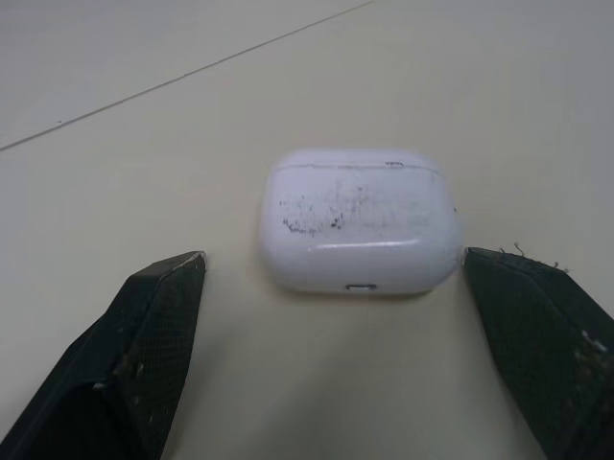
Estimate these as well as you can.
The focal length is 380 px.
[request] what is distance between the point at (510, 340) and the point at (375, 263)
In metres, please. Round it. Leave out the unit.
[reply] 0.03
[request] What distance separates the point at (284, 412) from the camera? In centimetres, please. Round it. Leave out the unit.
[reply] 8
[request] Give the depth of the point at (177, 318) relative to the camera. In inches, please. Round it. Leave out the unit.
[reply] 3
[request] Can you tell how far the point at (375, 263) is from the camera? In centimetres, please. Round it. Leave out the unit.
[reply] 9
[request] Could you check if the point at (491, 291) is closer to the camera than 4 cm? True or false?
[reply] false
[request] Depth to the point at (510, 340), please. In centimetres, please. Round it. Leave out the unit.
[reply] 8
